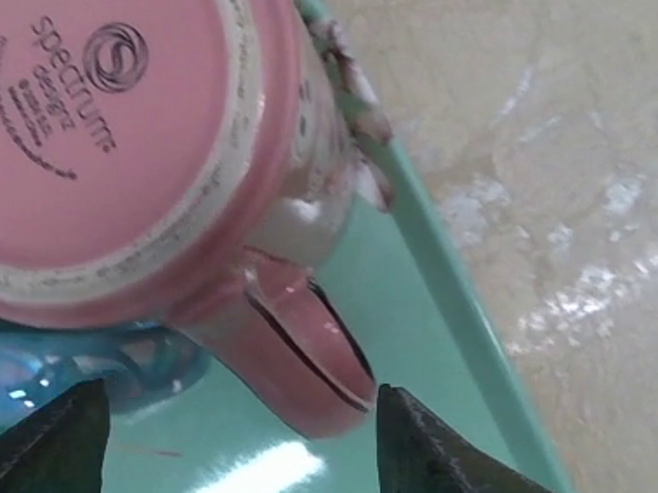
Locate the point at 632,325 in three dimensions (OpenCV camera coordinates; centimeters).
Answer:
(9.0, 2.4, 22.7)

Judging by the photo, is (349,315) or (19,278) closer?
(19,278)

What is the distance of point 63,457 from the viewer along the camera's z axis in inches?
4.41

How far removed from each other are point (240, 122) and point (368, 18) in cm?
14.0

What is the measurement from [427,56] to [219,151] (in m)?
0.14

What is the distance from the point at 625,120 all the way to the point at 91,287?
0.17m

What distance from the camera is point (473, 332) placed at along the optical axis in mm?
227

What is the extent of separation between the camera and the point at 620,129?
0.755 ft

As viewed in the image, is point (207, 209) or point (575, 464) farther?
point (575, 464)

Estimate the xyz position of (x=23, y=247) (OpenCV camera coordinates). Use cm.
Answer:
(-5.0, 0.0, 11.8)

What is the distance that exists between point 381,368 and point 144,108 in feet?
0.45

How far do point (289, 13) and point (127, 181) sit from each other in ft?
0.12

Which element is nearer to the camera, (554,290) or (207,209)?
(207,209)

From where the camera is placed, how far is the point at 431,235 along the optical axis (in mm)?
225

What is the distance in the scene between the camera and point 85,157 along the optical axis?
11.7 cm

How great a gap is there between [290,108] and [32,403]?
82mm

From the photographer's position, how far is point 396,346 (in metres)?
0.23

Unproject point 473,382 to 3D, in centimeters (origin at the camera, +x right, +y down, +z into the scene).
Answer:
(4.3, 4.1, 22.8)

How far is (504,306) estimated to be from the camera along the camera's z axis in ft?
0.76

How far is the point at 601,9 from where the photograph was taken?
23.2 cm

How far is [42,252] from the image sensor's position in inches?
4.63
